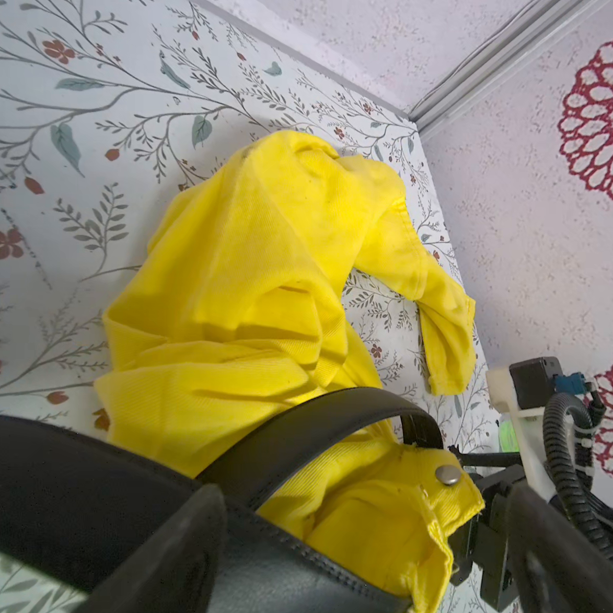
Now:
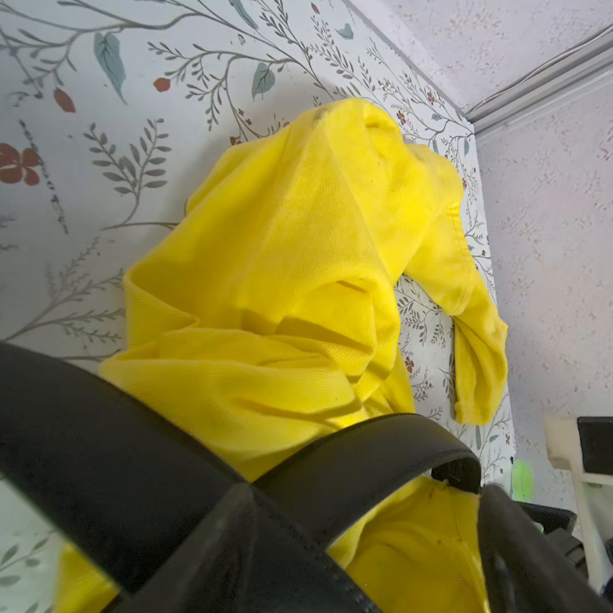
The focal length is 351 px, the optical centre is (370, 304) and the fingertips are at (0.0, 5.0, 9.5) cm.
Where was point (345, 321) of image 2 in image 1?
[293, 319]
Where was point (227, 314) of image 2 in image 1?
[191, 329]
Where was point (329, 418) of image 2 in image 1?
[287, 399]
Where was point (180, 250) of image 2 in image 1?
[146, 286]
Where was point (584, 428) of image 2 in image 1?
[515, 373]
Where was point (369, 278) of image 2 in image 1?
[305, 280]
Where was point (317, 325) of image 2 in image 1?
[270, 326]
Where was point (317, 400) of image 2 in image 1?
[271, 384]
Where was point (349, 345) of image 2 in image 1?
[298, 338]
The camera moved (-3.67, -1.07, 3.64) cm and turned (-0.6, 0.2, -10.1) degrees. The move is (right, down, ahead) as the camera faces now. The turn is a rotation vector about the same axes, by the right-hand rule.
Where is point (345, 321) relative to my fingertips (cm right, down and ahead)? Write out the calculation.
In image 1: (293, 319)
Lens distortion: small
Corrected for the turn = (293, 319) rotated by (0.6, -0.2, 10.1) degrees = (291, 301)
Disparity in x = 291 − 345 = -54 px
Pixels from centre = 291 − 370 = -79 px
Depth = (focal length × move right − pixels from centre × move ahead) ÷ disparity = (351 × (-3.67) − (-79) × 3.64) ÷ (-54) = (-1288.17 − (-287.56)) ÷ (-54) = -1000.61 ÷ (-54) = 18.5 cm
Right of the camera = (x − centre x) × depth ÷ focal length = (345 − 370) × 18.5 ÷ 351 = -1.3 cm
Down from the camera = (y − centre y) × depth ÷ focal length = (321 − 304) × 18.5 ÷ 351 = 0.9 cm
From the fingertips = (right, down, depth) − fingertips = (-1.3, 0.9, 18.5) − (0.0, 5.0, 9.5) = (-1.3, -4.1, 9.0) cm
Between the fingers? no
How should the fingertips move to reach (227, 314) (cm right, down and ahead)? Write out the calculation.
In image 1: (191, 329)
Lens distortion: small
Corrected for the turn = (191, 329) rotated by (0.6, -0.2, 10.1) degrees = (188, 293)
Disparity in x = 188 − 227 = -39 px
Pixels from centre = 188 − 370 = -182 px
Depth = (focal length × move right − pixels from centre × move ahead) ÷ disparity = (351 × (-3.67) − (-182) × 3.64) ÷ (-39) = (-1288.17 − (-662.48)) ÷ (-39) = -625.69 ÷ (-39) = 16.0 cm
Right of the camera = (x − centre x) × depth ÷ focal length = (227 − 370) × 16.0 ÷ 351 = -6.5 cm
Down from the camera = (y − centre y) × depth ÷ focal length = (314 − 304) × 16.0 ÷ 351 = 0.5 cm
From the fingertips = (right, down, depth) − fingertips = (-6.5, 0.5, 16.0) − (0.0, 5.0, 9.5) = (-6.5, -4.5, 6.5) cm
Between the fingers? no
